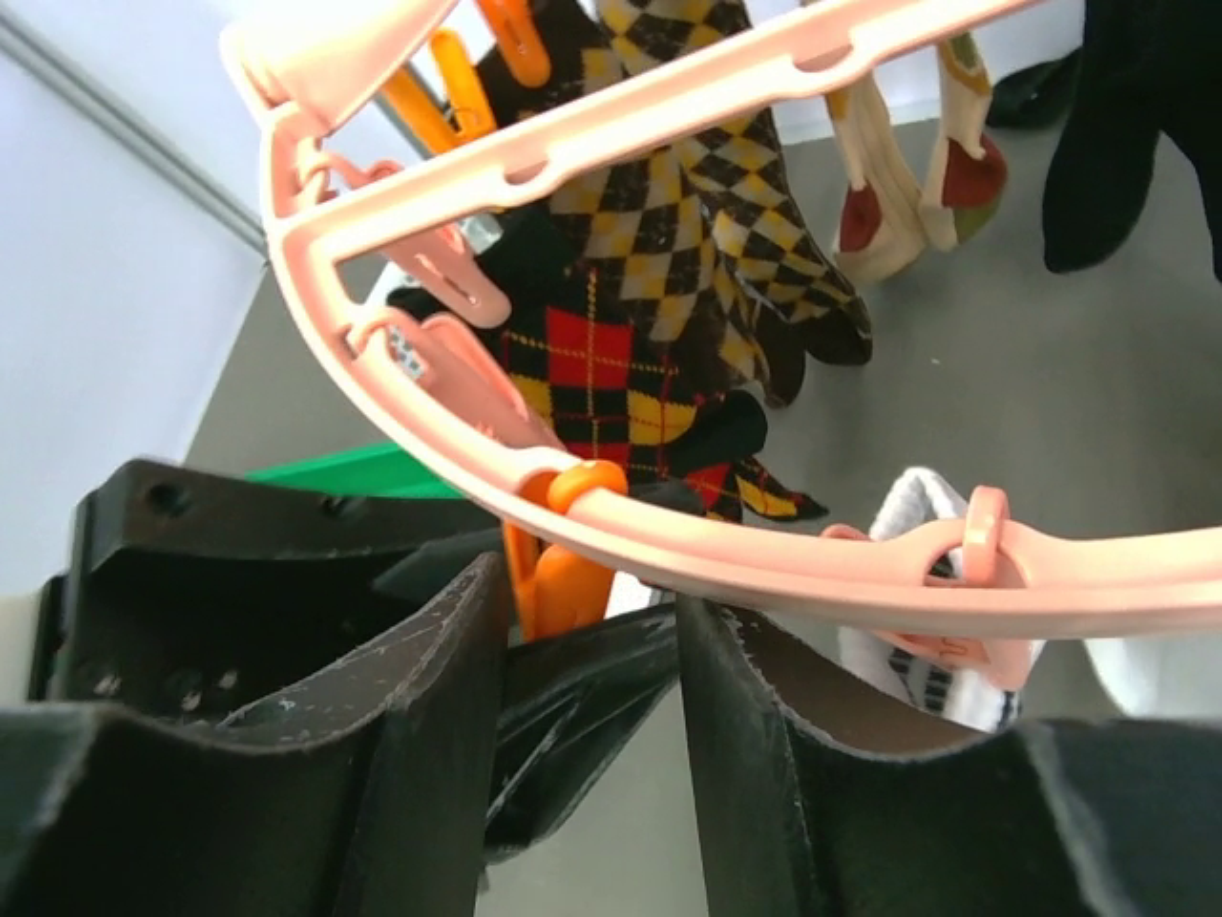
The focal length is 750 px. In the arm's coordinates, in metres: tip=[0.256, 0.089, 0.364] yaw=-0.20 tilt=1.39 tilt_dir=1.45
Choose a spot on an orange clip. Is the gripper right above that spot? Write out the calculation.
Orange clip: pixel (562, 591)
Where the gripper would land: (592, 566)
Gap right in the picture ≈ -0.007 m
Gap up in the picture ≈ -0.004 m
Picture right, in the arm's axes = (cos(yaw), sin(yaw)) = (cos(-0.20), sin(-0.20)) = (0.980, -0.199)
Picture up, in the arm's axes = (-sin(yaw), cos(yaw)) = (0.199, 0.980)
Move = gap right × picture right + gap up × picture up = -0.007 × (0.980, -0.199) + (-0.004) × (0.199, 0.980) = (-0.008, -0.003) m
New position = tip + move = (0.256, 0.089) + (-0.008, -0.003) = (0.248, 0.086) m
Distance to move = √((-0.008)² + (-0.003)²) = 0.009 m
Lined up (within 0.02 m)? 0.009 < 0.02, so yes
